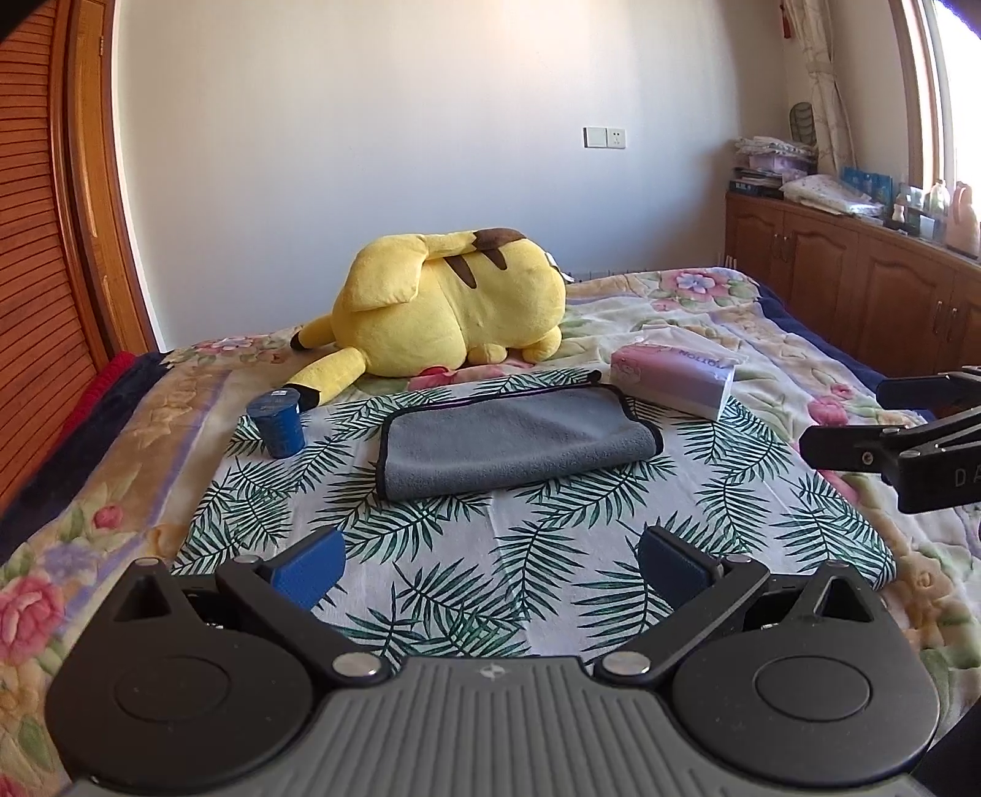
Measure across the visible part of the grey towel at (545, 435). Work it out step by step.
True size ≈ 27.9 cm
Edge pixels: (377, 460), (648, 420)
Apparent size = √((648 - 377)² + (460 - 420)²) = 274 px
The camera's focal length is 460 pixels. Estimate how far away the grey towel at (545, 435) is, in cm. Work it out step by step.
Distance = focal length × true size / apparent size = 460 × 27.9 / 274 = 46.8 cm
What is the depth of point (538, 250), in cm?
69.5
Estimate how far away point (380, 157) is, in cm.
134.8
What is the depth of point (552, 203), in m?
1.531
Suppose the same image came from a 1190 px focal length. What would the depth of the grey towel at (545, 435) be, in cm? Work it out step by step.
Distance = focal length × true size / apparent size = 1190 × 27.9 / 274 = 121.2 cm
